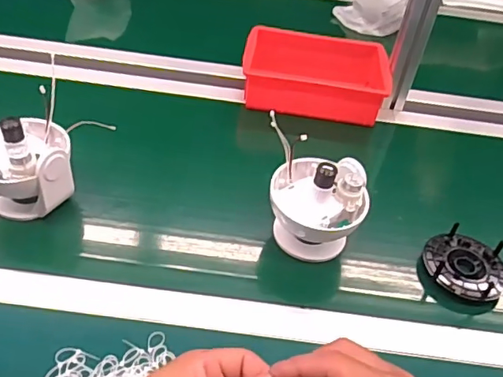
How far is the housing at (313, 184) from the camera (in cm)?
62.4
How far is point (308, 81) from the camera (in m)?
0.842
